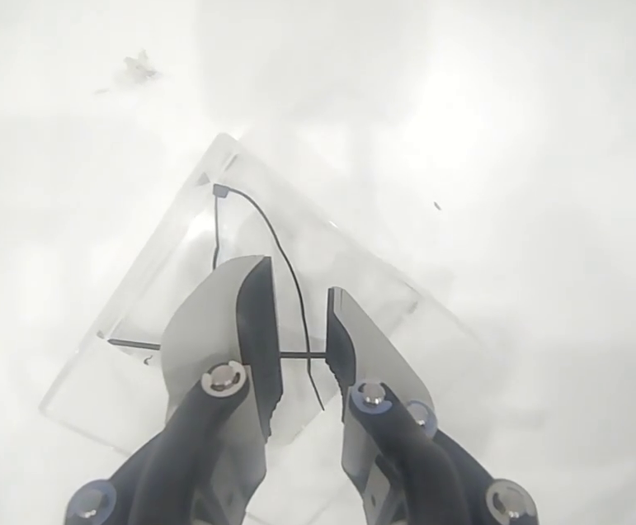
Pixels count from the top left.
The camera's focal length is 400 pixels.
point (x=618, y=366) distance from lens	18 centimetres.
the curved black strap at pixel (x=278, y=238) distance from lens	15 centimetres.
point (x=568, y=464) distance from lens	19 centimetres.
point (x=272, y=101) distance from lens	13 centimetres.
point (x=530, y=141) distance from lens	15 centimetres.
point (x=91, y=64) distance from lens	13 centimetres.
